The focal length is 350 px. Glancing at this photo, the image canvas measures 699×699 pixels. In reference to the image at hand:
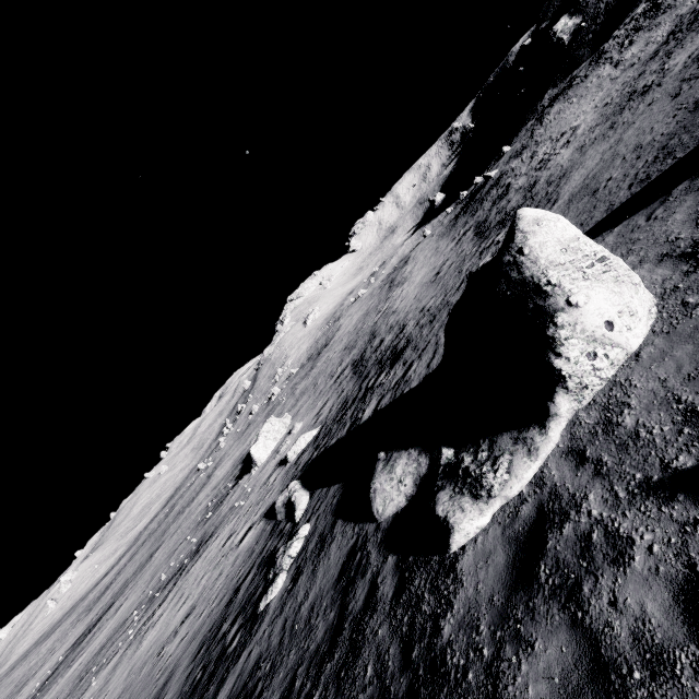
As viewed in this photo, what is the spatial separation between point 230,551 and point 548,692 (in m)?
20.9

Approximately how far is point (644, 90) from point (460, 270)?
1378cm

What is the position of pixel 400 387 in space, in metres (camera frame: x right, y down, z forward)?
(2.39, 1.77, 16.44)

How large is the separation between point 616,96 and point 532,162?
351 inches

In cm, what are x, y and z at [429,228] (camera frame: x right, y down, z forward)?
(1817, -2732, 7912)

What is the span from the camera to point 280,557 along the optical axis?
13.0 m

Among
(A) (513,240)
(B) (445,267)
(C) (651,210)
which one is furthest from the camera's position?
(B) (445,267)

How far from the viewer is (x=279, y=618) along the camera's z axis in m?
10.3

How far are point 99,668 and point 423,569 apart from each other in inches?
1185

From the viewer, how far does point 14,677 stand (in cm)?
5056

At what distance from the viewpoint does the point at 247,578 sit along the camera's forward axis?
1523 cm

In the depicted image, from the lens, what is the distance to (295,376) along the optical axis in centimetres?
6956

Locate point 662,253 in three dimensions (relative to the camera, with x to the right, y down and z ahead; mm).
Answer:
(6446, -1969, 7199)

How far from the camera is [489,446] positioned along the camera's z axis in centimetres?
720

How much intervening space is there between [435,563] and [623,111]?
2688 centimetres

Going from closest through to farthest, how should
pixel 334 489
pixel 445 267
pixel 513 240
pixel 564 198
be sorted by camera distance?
pixel 513 240 < pixel 334 489 < pixel 564 198 < pixel 445 267

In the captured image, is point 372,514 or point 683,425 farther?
point 372,514

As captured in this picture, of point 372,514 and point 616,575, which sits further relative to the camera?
point 372,514

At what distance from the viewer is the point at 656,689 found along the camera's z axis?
304 centimetres

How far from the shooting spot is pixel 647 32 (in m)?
31.4

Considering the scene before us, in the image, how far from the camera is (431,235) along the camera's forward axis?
58469 millimetres

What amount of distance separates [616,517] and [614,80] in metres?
42.1

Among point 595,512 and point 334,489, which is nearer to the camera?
point 595,512
